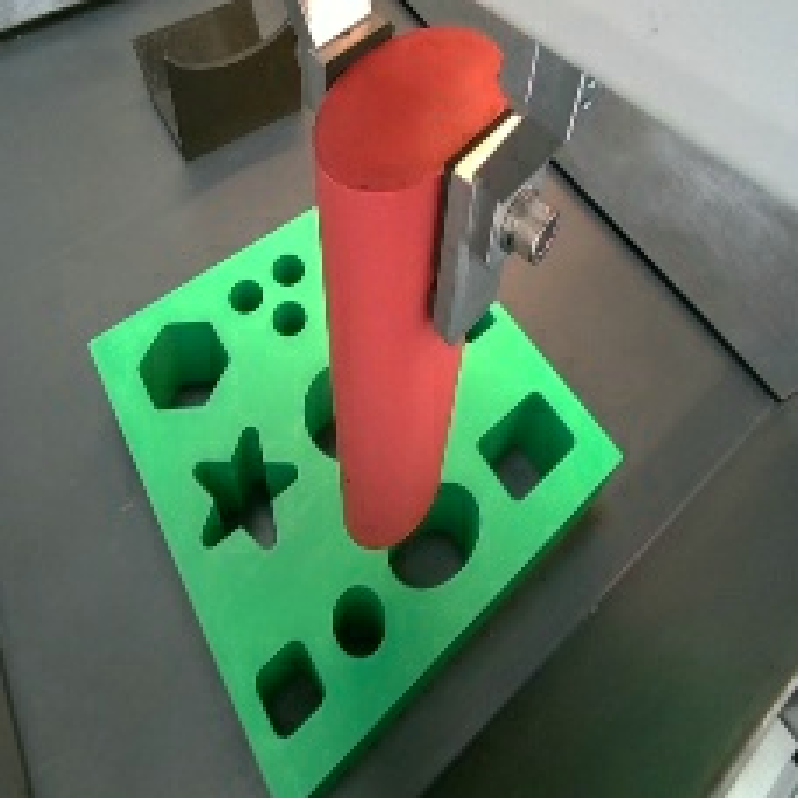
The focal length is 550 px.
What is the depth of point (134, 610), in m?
0.312
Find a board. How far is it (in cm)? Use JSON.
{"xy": [176, 358], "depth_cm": 36.0}
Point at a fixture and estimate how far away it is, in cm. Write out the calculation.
Location: (218, 78)
Edges: (202, 15), (246, 129)
Span in the image = sqrt((246 - 202)**2 + (129 - 15)**2) = 122 px
Physical span ~ 11.1 cm
Distance from the camera = focal length * physical span / span in the image = 550 * 11.1 / 122 = 50.0 cm
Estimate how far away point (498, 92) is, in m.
0.129
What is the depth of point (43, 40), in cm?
55.7
